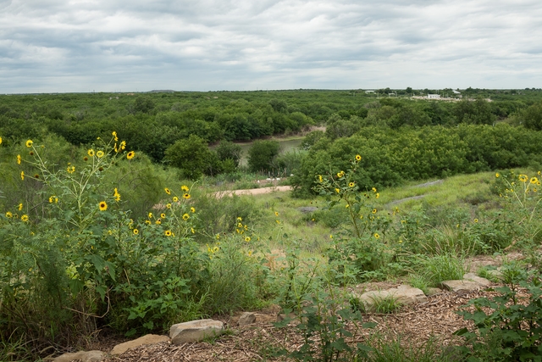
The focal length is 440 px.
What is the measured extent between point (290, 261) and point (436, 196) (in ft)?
53.5

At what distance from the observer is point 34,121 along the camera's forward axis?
4181 cm

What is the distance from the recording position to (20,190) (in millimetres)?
9859

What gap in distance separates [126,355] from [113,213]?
3.70 ft

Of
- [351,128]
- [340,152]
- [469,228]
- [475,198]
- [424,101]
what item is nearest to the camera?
[469,228]

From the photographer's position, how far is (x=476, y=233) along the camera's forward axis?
5609 millimetres

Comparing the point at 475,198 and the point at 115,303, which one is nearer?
the point at 115,303

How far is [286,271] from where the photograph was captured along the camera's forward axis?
3768 mm

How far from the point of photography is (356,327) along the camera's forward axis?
2793mm

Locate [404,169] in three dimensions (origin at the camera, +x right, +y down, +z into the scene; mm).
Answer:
(7639, -631, 25422)

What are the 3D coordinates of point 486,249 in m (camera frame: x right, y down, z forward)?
(2.61, 0.83, 5.38)

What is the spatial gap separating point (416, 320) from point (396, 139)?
26.1 meters

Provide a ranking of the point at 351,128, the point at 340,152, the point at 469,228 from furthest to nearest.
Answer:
the point at 351,128 > the point at 340,152 > the point at 469,228

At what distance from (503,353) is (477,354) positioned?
15cm

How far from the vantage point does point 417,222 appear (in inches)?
215

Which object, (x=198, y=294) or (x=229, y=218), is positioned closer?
(x=198, y=294)

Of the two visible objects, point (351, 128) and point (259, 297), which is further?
point (351, 128)

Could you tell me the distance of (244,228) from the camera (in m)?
5.00

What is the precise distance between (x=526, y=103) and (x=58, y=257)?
2780 inches

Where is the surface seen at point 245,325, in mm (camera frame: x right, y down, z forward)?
(-194, 1081, 3334)

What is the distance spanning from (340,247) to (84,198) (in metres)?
2.68

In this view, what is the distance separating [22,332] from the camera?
2.97 metres

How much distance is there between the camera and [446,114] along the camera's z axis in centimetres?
5859
